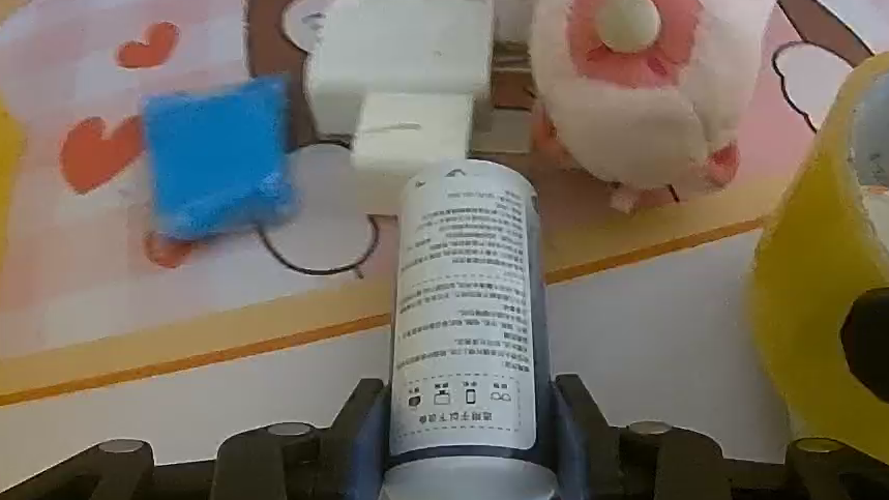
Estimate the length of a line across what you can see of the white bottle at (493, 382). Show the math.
Actual span ≈ 2.9 cm
Endpoints: (392, 385), (549, 381)
Span in the image = √((549 - 392)² + (385 - 381)²) = 157 px
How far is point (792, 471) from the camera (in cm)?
8.8
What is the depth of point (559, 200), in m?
0.21
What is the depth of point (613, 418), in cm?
17.0
